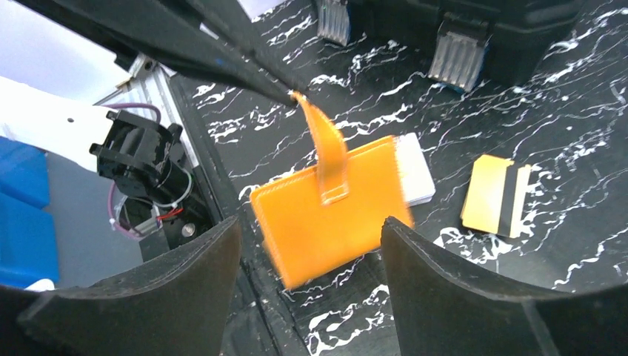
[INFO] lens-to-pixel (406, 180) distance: 0.394 m.
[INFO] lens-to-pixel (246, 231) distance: 0.444 m.
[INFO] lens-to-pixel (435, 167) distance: 0.417 m.
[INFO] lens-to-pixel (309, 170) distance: 0.204 m.
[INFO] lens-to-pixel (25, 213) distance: 0.477 m.
